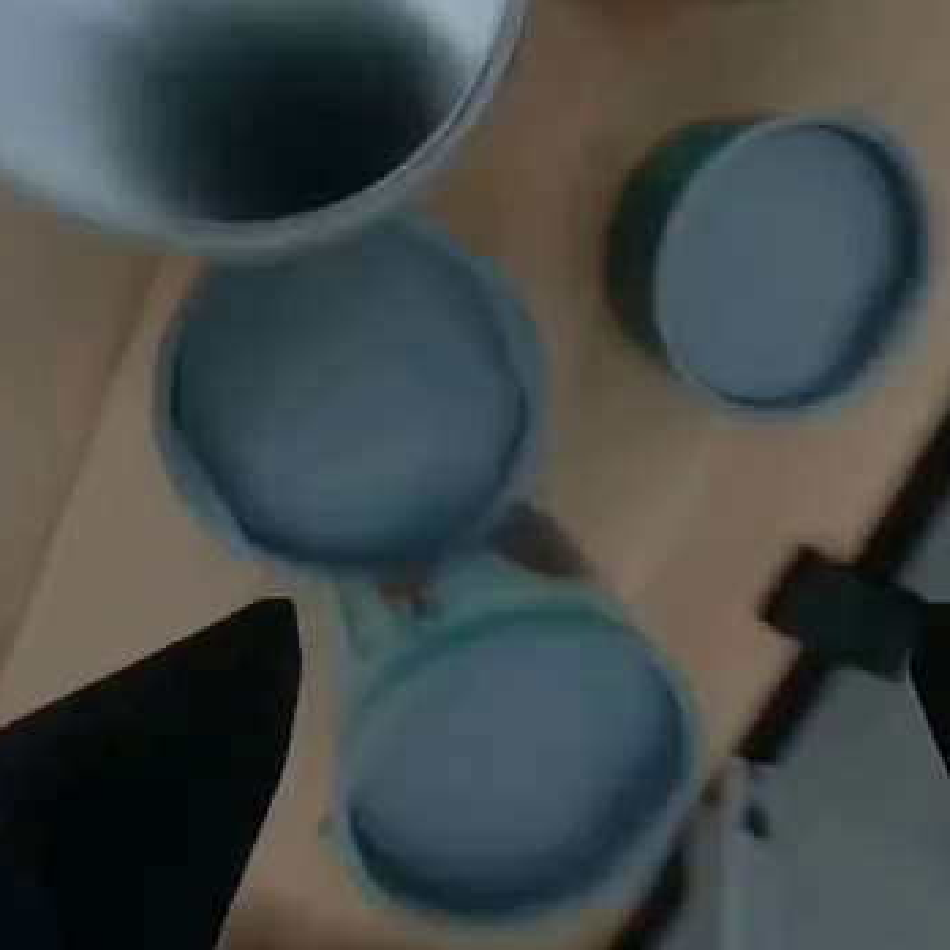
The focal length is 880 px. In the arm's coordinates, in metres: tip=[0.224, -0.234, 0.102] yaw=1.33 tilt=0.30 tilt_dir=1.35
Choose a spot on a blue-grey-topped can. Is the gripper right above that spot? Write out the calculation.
Blue-grey-topped can: pixel (513, 771)
Where the gripper would land: (502, 494)
Offset right in the picture ≈ -0.004 m
Offset up in the picture ≈ -0.045 m
Picture right, in the arm's axes = (cos(yaw), sin(yaw)) = (cos(1.33), sin(1.33)) = (0.238, 0.971)
Picture up, in the arm's axes = (-sin(yaw), cos(yaw)) = (-0.971, 0.238)
Move = offset right × picture right + offset up × picture up = -0.004 × (0.238, 0.971) + (-0.045) × (-0.971, 0.238) = (0.043, -0.015) m
New position = tip + move = (0.224, -0.234) + (0.043, -0.015) = (0.267, -0.249) m
Length of the move = √(0.043² + (-0.015)²) = 0.046 m
Lined up (within 0.02 m)? 0.046 ≥ 0.02, so no
